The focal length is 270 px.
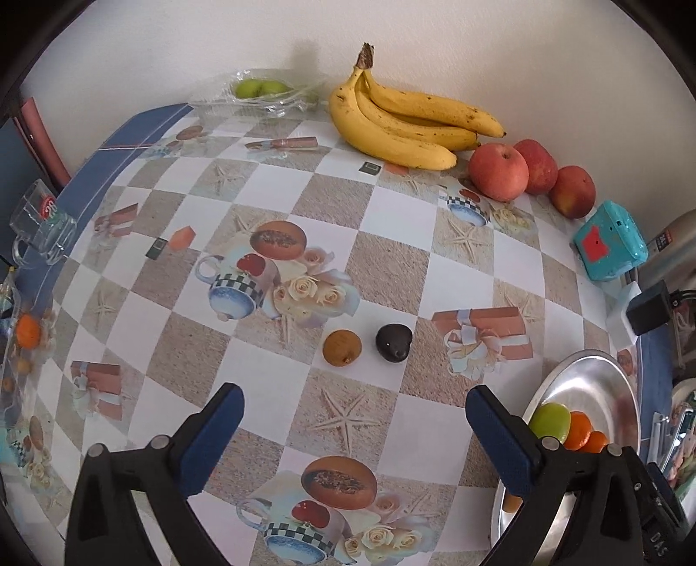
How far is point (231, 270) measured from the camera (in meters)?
0.21

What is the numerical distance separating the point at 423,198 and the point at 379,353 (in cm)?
16.6

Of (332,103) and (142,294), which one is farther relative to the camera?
(332,103)

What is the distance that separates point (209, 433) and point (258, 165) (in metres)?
0.28

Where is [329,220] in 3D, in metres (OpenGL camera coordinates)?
(-0.021, 0.078, -0.234)

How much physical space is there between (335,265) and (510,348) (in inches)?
6.57

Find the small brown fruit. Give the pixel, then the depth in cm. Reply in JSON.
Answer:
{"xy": [342, 347], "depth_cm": 17.1}

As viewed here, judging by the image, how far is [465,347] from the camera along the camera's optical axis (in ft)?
0.65

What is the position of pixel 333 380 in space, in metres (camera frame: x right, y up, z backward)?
(-0.013, -0.052, -0.185)

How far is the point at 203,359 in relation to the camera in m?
0.18

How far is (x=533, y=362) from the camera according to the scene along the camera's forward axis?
0.647ft

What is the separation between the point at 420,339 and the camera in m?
0.20

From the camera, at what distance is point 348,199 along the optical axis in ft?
0.80

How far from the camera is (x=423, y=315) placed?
0.21 m

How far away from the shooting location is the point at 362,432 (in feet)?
0.56

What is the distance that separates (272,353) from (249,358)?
0.02 metres

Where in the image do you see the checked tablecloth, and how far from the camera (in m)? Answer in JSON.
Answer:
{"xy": [392, 227], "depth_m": 0.234}

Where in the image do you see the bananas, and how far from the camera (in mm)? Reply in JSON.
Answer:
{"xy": [405, 126], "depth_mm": 264}

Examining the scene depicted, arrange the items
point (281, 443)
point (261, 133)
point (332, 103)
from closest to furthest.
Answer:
1. point (281, 443)
2. point (332, 103)
3. point (261, 133)

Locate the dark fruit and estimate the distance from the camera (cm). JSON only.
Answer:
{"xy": [394, 342], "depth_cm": 17.8}

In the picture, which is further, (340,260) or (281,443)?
(340,260)
